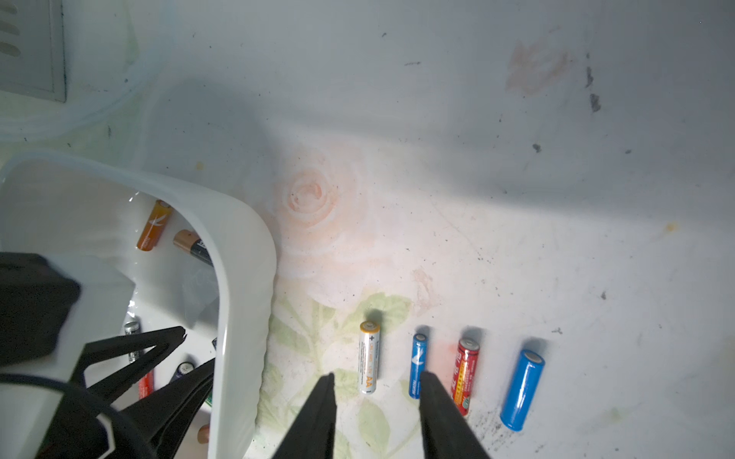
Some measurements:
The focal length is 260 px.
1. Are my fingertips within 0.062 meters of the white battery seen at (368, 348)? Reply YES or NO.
NO
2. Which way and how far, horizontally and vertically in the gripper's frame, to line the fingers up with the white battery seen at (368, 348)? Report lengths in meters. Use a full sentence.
In the tool frame, pointing the fingers straight at the white battery seen at (368, 348) calls for a shift of 0.001 meters to the left and 0.059 meters down.
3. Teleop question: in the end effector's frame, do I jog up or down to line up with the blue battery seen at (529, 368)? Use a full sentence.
In the gripper's frame, the vertical direction toward the blue battery seen at (529, 368) is down.
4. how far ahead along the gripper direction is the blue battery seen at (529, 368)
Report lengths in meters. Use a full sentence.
The forward offset of the blue battery seen at (529, 368) from the gripper's fingertips along the approach axis is 0.048 meters.
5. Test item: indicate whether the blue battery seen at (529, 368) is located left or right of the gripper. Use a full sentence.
For alignment with the blue battery seen at (529, 368), the direction of travel is right.
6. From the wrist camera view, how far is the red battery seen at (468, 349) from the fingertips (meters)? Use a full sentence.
The gap from the gripper tips to the red battery seen at (468, 349) is around 0.099 meters.
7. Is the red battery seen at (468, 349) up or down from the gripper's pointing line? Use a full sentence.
For pointing at the red battery seen at (468, 349), the required vertical shift in the gripper's frame is down.
